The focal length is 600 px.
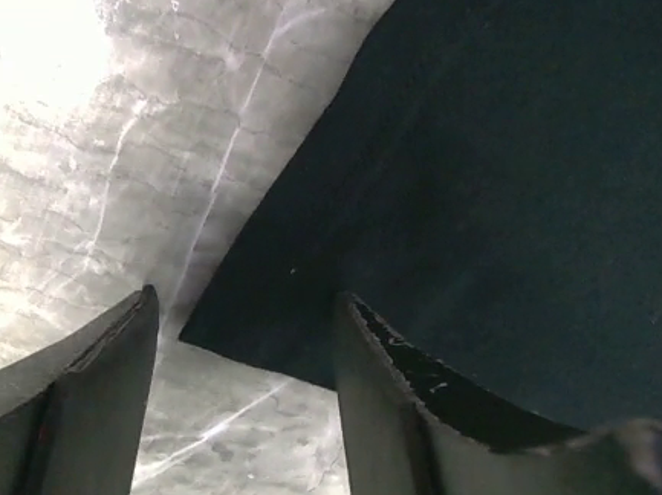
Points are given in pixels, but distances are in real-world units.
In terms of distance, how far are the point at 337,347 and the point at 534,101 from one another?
0.228 ft

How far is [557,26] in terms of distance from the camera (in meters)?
0.13

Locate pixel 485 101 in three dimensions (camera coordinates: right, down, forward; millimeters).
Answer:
(33, -32, 132)

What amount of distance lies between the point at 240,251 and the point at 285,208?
16 millimetres

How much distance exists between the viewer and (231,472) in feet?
0.60

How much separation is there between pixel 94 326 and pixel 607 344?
0.14m

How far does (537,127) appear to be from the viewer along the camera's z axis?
13.7 centimetres

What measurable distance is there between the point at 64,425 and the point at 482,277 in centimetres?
10.8

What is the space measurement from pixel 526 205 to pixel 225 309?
0.08 metres

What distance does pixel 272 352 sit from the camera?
0.16 metres

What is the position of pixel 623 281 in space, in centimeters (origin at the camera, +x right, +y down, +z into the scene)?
(7.4, 0.9, 16.2)

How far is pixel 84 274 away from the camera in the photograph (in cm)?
14.2

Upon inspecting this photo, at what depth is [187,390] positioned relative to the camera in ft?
0.54

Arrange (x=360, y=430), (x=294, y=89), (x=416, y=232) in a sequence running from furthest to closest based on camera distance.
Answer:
(x=416, y=232), (x=294, y=89), (x=360, y=430)

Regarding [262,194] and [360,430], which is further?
[262,194]

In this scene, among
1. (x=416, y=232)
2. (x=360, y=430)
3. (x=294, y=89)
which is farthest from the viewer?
(x=416, y=232)

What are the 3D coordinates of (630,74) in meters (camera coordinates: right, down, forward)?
(0.064, -0.037, 0.134)

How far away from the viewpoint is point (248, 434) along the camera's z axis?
17.6cm

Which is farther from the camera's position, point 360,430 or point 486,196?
point 486,196

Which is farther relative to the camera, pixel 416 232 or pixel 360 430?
pixel 416 232

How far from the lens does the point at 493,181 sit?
0.14 m

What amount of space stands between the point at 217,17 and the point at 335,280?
0.07 meters

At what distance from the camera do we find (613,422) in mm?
189
